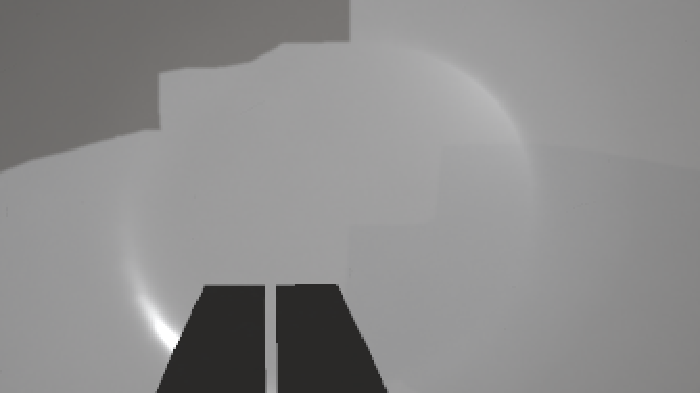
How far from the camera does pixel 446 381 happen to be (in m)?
0.171

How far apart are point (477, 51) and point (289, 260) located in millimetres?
42

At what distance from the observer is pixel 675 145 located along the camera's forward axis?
15.1 centimetres

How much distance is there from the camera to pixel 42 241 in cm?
14.6

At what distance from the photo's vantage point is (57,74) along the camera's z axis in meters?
0.135

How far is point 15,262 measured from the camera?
14.4cm

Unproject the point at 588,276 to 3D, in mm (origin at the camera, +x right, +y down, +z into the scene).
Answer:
(36, 12, 164)

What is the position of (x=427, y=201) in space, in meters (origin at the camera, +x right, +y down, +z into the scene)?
(0.011, 0.001, 0.158)

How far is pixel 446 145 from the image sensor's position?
0.507 feet

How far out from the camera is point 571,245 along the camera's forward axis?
163 millimetres

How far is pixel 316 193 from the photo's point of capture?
155mm
